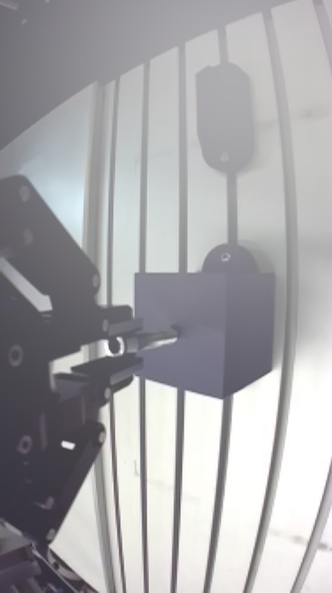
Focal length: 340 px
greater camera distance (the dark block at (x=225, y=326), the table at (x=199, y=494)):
The table
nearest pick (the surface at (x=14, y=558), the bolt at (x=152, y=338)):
The bolt at (x=152, y=338)
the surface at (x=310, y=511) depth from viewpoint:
21 cm
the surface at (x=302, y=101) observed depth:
21 cm
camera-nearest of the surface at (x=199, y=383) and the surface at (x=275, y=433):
The surface at (x=199, y=383)
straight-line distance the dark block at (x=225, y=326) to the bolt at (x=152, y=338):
4 cm
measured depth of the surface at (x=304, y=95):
21 cm
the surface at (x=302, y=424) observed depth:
22 cm
